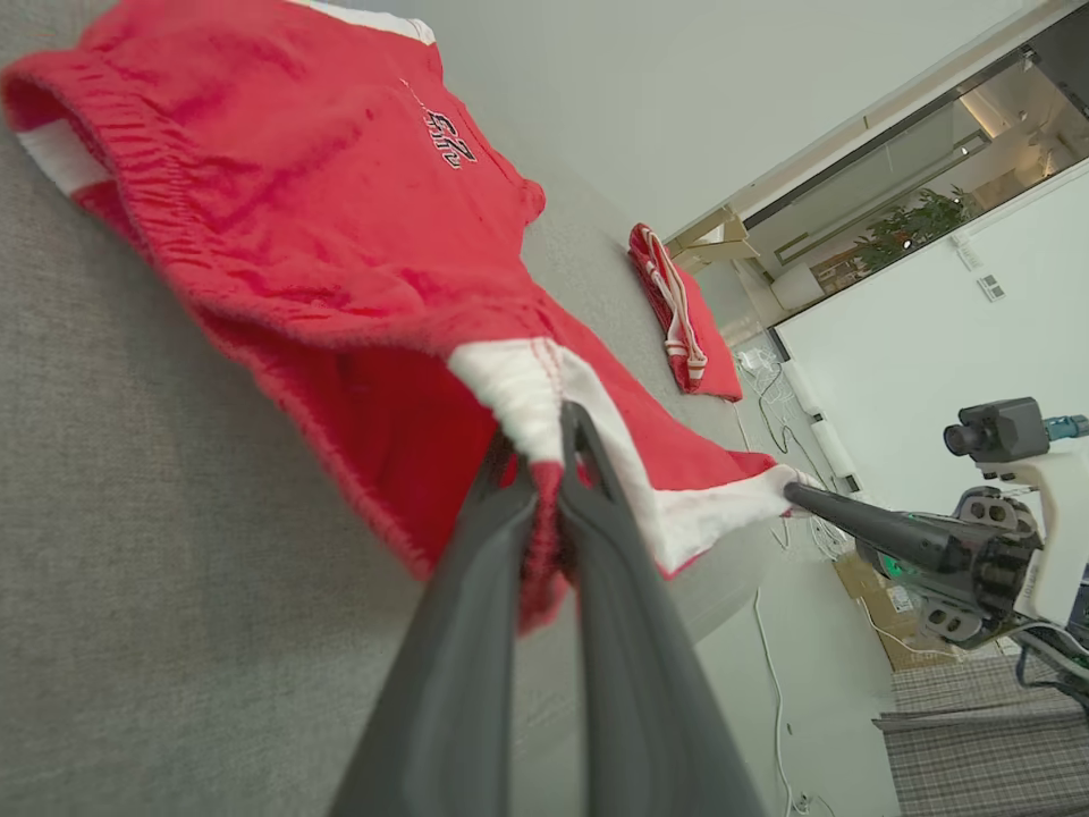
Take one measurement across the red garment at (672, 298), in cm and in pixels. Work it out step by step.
Actual size ~ 19.6 cm
Opposite edges: (639, 224), (716, 395)
Apparent size = sqrt((716 - 639)**2 + (395 - 224)**2) = 188 px
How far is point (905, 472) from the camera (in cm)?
336.8
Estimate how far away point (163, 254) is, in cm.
14.5
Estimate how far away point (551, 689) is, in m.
0.24
